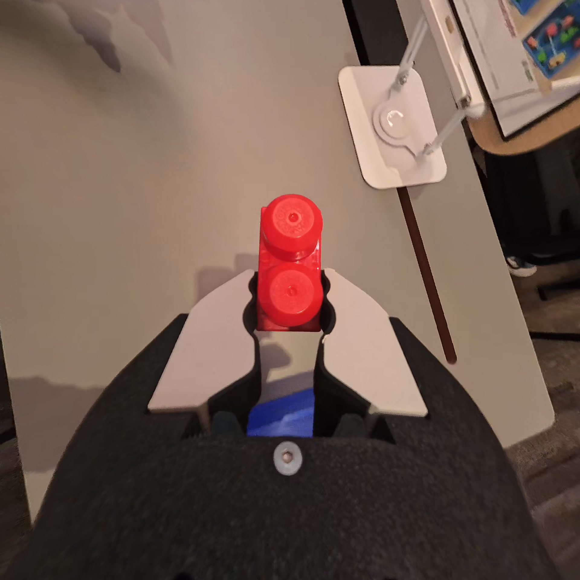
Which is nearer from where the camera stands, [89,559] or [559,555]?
[89,559]

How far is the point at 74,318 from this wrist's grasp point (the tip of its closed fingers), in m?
0.32

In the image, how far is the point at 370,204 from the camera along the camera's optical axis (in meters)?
0.41

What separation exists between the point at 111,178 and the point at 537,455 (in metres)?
2.05

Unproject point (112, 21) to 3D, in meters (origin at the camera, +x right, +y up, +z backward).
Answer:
(-0.262, 0.397, -0.359)

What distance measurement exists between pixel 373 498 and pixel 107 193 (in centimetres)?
42.4

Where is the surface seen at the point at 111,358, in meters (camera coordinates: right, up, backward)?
(-0.225, -0.087, -0.308)

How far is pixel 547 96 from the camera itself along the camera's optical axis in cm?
22.1

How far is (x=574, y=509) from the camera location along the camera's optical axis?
4.123 feet

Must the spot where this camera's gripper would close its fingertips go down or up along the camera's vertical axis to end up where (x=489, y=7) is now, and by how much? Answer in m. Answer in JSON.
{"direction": "up", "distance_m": 0.269}

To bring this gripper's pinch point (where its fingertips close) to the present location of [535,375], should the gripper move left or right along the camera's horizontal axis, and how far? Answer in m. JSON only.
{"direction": "right", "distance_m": 0.429}

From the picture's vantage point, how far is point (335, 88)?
0.42 metres

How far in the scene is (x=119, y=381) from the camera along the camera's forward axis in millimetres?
68

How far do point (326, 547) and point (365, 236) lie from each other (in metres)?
0.40

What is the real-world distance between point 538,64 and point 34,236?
0.57 metres

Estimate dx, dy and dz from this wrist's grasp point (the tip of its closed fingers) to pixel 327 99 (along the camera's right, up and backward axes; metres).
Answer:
(0.065, 0.315, -0.271)

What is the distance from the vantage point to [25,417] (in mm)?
284

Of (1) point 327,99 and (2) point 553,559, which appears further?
(2) point 553,559

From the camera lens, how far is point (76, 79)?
340 mm

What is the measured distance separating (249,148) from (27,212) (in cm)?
30.4

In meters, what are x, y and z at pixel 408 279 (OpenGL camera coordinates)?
(0.196, 0.017, -0.402)

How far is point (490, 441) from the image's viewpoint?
5.6cm

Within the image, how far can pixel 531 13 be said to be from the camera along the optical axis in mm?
218

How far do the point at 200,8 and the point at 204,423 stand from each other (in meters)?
0.60

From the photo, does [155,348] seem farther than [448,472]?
Yes

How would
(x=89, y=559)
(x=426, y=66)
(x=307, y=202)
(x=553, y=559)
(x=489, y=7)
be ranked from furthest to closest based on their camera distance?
1. (x=553, y=559)
2. (x=426, y=66)
3. (x=489, y=7)
4. (x=307, y=202)
5. (x=89, y=559)

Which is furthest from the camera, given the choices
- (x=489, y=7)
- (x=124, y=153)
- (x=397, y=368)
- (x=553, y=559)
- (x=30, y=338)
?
(x=553, y=559)
